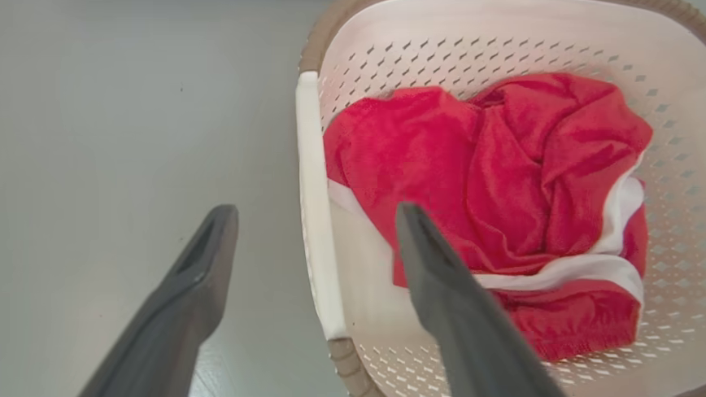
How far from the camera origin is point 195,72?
335 mm

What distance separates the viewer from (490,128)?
0.979ft

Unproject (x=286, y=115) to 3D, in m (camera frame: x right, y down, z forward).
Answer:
(-0.058, -0.072, 0.343)

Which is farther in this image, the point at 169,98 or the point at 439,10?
the point at 169,98

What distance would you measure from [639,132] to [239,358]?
1.079 ft

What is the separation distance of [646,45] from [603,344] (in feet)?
0.681

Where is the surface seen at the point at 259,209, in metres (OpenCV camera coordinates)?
(-0.077, 0.009, 0.326)

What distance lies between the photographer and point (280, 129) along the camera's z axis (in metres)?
0.342

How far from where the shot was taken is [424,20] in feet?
0.856

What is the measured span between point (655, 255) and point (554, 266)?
98mm

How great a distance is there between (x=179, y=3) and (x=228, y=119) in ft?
0.386

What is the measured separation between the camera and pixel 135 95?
320mm

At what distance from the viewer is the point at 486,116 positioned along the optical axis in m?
0.302

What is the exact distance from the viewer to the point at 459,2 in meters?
0.253

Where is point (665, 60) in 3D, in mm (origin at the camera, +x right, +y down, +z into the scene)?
(220, -97, 286)

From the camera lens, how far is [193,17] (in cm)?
34.3

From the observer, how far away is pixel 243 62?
34.6 centimetres

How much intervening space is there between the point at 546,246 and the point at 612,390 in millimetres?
94

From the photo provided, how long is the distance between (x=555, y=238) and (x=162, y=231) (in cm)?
28.9

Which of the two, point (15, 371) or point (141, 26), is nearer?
point (15, 371)
